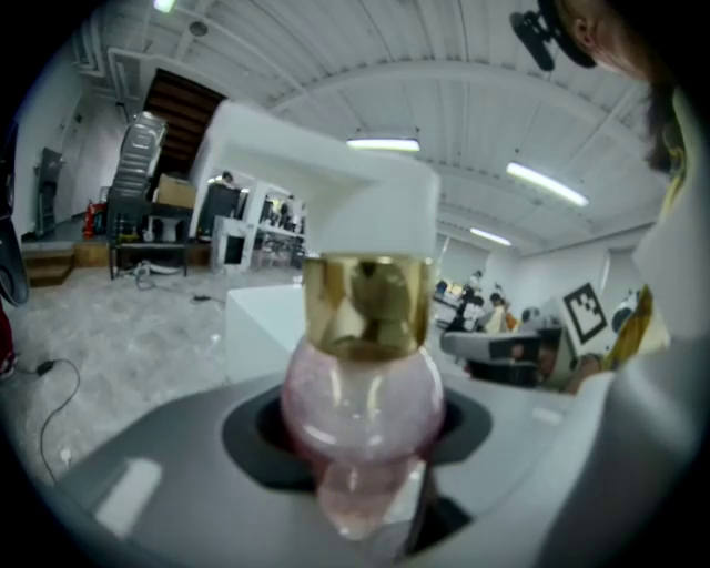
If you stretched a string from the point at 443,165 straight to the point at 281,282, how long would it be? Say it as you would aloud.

three hundred forty-four centimetres

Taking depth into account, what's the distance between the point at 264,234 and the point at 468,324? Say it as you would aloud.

three hundred sixty centimetres

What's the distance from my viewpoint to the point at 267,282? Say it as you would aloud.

two hundred thirty-nine centimetres

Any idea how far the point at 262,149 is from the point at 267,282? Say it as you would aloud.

two hundred sixty-seven centimetres

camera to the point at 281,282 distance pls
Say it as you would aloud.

two hundred sixty centimetres

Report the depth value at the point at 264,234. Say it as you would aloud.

two hundred seventy-three centimetres

